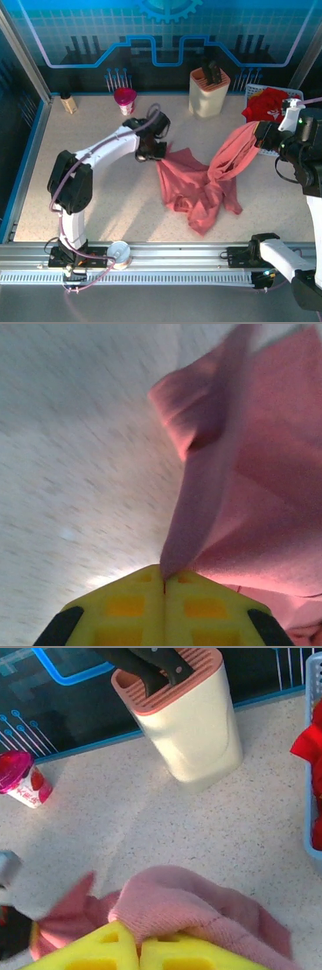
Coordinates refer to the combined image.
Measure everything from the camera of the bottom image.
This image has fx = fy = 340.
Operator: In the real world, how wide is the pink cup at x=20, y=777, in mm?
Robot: Just about 84 mm.
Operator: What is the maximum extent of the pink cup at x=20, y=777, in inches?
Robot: Probably 4.9 in.
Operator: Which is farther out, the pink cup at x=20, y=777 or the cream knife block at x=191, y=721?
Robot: The pink cup, I'd say.
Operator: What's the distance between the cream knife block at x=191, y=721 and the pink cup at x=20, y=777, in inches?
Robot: Around 13.9 in, point to point.
